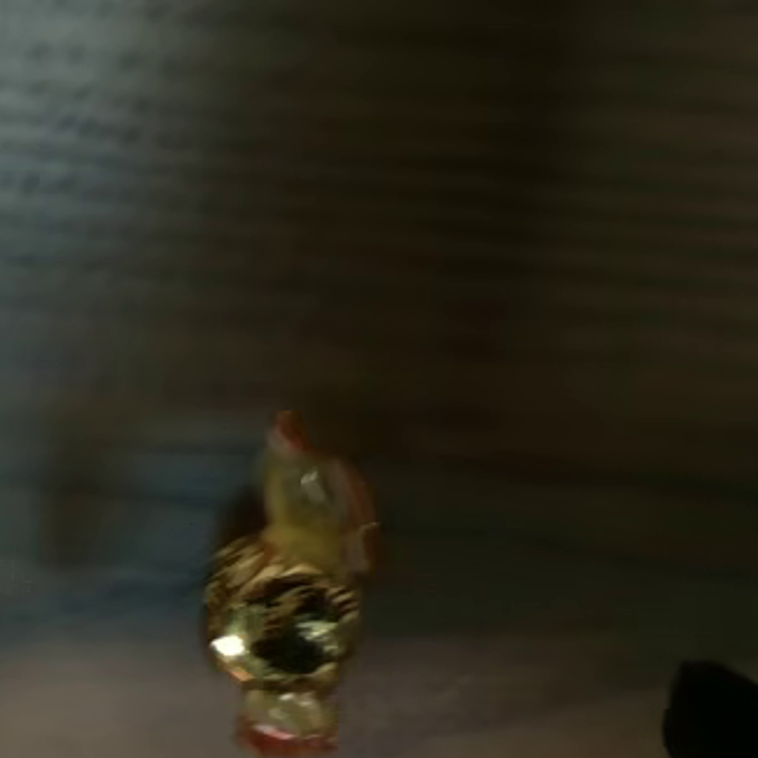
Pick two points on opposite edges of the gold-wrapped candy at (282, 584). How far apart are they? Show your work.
Real span ~ 2.1 cm
Edge pixels: (210, 569), (361, 601)
Span in pixels = sqrt((361 - 210)**2 + (601 - 569)**2) = 154 px
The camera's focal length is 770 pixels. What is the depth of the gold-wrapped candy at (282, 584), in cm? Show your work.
Depth = focal length * real span / span in pixels = 770 * 2.1 / 154 = 10.5 cm
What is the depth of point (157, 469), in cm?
10.7
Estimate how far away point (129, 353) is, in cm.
10.1
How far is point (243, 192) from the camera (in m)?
0.09
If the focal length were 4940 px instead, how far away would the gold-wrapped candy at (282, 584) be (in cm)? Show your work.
Depth = focal length * real span / span in pixels = 4940 * 2.1 / 154 = 67.4 cm
